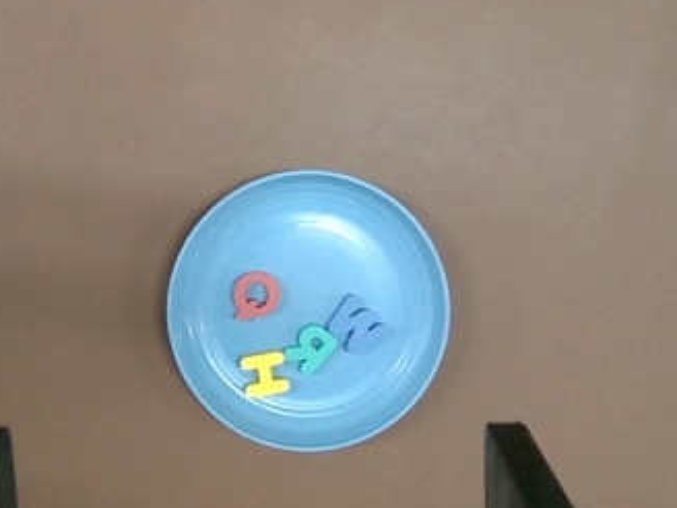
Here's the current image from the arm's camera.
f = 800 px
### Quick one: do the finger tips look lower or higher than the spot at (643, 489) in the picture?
The finger tips are higher in the picture.

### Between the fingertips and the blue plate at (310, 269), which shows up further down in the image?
The fingertips are further down in the image.

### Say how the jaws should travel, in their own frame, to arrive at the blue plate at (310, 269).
It's 19 millimeters to the right, 77 millimeters down and 403 millimeters forward.

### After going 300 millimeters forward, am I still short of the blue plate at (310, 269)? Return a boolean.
true

